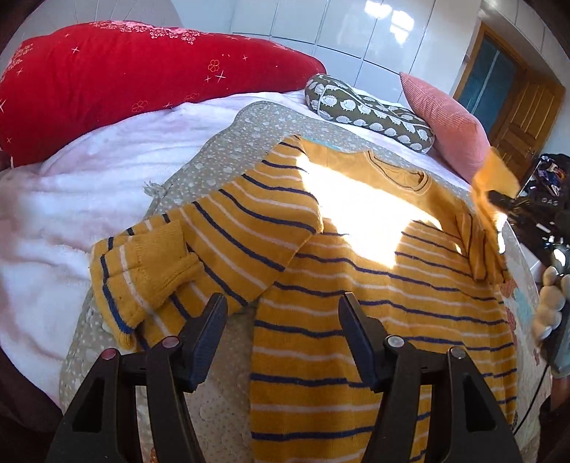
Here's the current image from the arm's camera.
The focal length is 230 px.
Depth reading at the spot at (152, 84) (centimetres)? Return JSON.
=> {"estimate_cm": 33}
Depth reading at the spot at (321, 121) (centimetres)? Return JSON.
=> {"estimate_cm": 47}
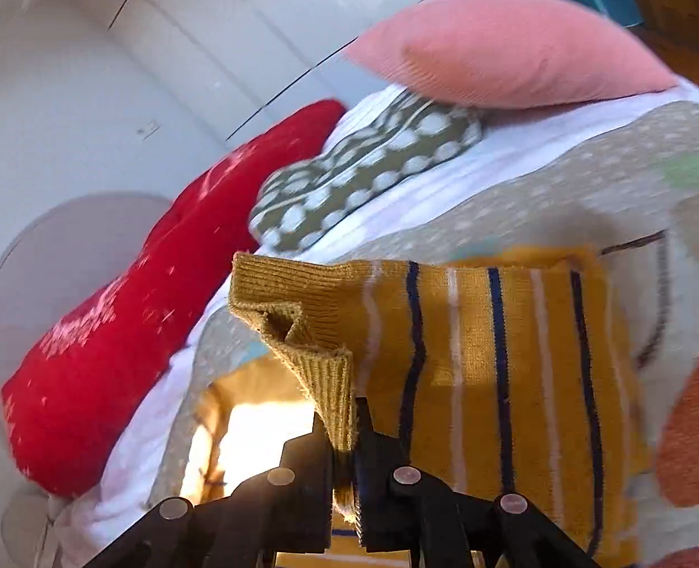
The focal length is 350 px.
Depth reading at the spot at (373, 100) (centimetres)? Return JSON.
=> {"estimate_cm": 102}
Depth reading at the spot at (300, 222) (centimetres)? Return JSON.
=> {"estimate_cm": 53}
